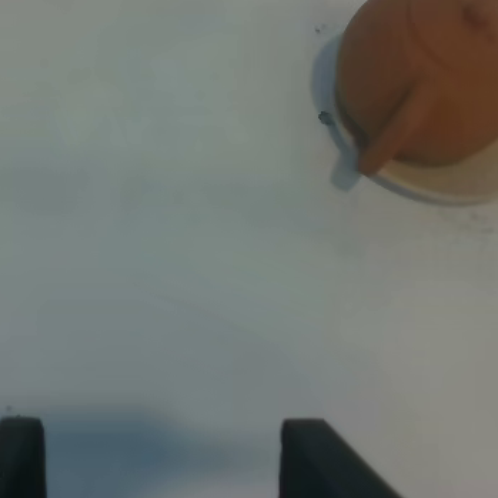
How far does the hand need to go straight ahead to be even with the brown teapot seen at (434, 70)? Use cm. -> 25.3 cm
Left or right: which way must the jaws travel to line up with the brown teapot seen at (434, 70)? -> Right
